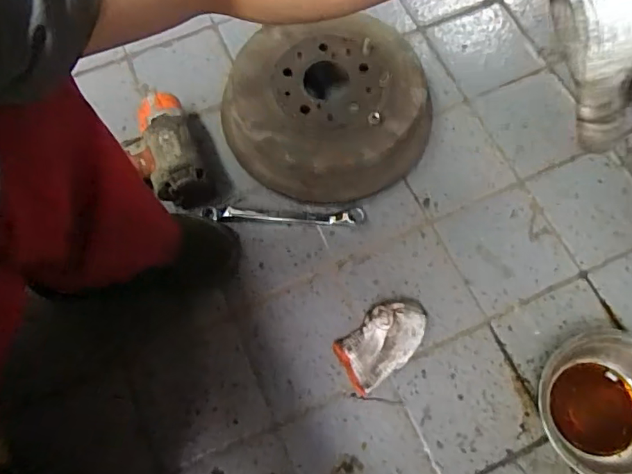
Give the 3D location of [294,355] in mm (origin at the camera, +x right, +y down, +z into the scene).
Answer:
(-28, 154, 671)

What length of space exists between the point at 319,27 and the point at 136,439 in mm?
636

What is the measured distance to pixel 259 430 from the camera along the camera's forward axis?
2.094ft

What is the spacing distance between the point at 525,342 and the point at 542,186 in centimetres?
23.6

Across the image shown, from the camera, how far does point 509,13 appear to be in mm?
889

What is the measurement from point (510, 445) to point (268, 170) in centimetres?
47.1

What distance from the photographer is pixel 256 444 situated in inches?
24.89

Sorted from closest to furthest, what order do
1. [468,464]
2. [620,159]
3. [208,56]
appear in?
1. [468,464]
2. [620,159]
3. [208,56]

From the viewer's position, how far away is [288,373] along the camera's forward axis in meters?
0.663

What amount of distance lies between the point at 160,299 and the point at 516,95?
621mm

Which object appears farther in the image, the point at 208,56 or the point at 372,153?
the point at 208,56

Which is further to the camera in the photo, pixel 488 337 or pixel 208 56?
pixel 208 56

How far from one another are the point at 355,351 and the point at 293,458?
0.148m

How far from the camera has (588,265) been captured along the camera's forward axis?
70.5 cm

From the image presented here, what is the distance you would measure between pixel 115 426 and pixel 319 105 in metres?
0.504

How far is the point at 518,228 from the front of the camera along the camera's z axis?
73.4 centimetres

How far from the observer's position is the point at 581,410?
0.637 meters

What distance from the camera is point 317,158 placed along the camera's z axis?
0.704 m

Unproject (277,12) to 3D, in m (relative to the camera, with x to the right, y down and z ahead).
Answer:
(-0.027, -0.161, 0.369)

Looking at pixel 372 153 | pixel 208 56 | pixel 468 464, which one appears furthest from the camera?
pixel 208 56

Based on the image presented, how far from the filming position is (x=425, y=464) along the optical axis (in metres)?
0.617

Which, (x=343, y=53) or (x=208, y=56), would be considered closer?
(x=343, y=53)

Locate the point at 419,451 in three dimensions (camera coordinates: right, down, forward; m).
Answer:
(0.125, 0.259, 0.622)
